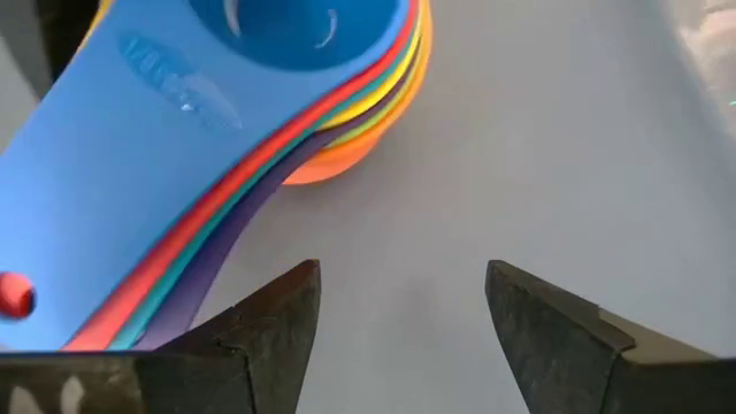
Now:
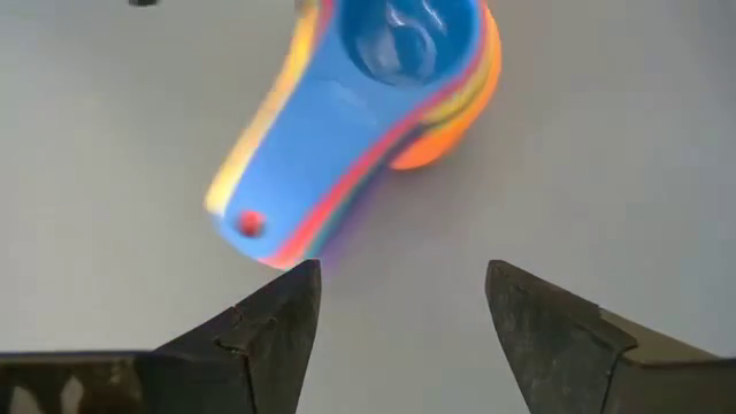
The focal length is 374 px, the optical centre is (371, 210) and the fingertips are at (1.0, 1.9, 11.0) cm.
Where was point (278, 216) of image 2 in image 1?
[68, 274]
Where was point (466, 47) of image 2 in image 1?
[388, 25]
